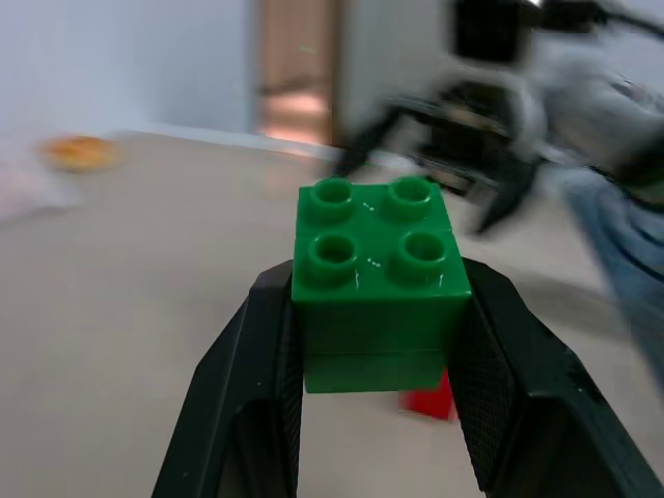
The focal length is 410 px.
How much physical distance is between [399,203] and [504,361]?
0.116 feet

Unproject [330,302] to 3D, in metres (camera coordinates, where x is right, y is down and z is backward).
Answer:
(-0.001, 0.010, -0.073)

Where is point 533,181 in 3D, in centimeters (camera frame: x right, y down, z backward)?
(10.2, -3.4, -20.9)

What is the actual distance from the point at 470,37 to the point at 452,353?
0.191m

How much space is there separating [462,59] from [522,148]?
2.30 inches

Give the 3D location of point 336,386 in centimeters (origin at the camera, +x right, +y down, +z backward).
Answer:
(0.1, 3.1, -9.3)

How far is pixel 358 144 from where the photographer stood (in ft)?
0.708

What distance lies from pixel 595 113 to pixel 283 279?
0.280 meters

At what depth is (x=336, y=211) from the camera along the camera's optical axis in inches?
3.22

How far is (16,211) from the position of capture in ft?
1.483

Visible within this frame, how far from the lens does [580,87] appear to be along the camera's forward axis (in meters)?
0.259

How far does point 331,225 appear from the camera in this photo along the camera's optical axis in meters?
0.083

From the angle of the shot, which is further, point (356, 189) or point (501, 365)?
point (356, 189)

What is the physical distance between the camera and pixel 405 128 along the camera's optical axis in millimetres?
236

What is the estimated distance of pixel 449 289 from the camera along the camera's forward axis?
0.240 ft

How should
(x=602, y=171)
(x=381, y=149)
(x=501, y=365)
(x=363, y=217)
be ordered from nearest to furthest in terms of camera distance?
(x=501, y=365) → (x=363, y=217) → (x=381, y=149) → (x=602, y=171)

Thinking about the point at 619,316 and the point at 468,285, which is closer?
the point at 468,285

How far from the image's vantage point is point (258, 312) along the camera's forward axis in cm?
7.1

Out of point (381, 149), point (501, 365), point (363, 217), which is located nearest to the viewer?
point (501, 365)

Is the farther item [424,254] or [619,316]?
[619,316]

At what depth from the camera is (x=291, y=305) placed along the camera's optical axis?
0.242 ft
